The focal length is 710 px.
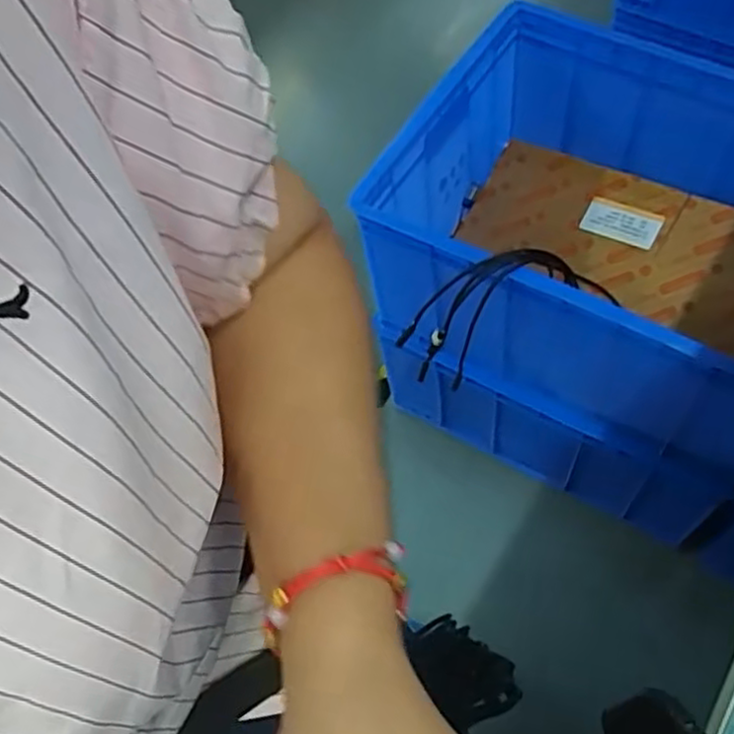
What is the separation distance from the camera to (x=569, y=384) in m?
0.840

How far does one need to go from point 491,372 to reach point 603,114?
410 mm

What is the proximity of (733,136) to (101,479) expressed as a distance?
3.165 feet

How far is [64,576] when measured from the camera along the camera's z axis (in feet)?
0.653

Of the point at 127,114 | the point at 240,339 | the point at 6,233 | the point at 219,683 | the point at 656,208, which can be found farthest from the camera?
the point at 656,208

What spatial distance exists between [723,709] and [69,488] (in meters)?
0.257

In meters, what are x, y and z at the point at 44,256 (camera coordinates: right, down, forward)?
(-0.079, -0.026, 0.186)

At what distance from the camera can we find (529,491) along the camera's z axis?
42.81 inches

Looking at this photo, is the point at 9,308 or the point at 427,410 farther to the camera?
the point at 427,410

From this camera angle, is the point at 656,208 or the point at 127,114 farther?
the point at 656,208

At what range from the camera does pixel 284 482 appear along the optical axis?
29.7 centimetres

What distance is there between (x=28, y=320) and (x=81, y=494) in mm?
49

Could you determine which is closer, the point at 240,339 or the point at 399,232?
the point at 240,339

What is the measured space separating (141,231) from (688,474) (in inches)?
30.41

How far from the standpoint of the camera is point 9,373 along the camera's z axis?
185mm

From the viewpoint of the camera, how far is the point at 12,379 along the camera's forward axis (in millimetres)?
185

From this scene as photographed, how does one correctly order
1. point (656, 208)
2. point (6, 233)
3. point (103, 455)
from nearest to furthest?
point (6, 233), point (103, 455), point (656, 208)

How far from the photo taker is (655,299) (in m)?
0.900

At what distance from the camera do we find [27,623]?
0.193m

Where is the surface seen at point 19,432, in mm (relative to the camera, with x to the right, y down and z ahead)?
(-88, 17, 187)

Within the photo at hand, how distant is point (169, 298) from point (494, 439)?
0.877 metres

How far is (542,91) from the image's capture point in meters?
1.041

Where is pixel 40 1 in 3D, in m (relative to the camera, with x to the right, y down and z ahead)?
(-0.077, -0.086, 0.188)
